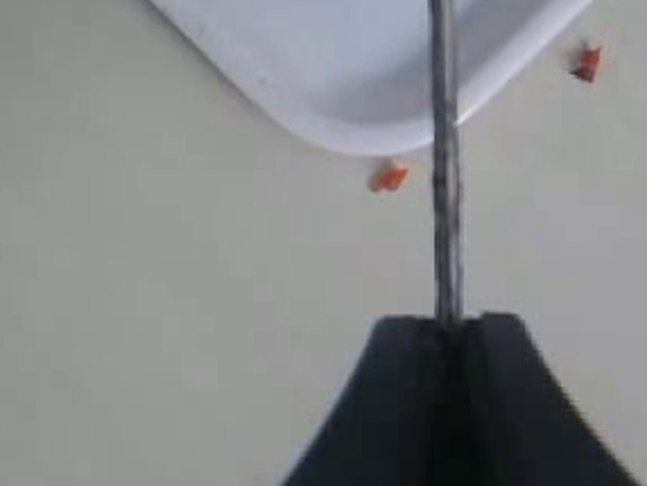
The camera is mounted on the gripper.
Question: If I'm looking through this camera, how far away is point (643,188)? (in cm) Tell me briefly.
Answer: 23.5 cm or so.

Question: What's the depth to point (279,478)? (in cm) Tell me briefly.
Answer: About 23.3 cm from the camera.

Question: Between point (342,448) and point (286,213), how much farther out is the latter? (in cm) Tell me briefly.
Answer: 14.8 cm.

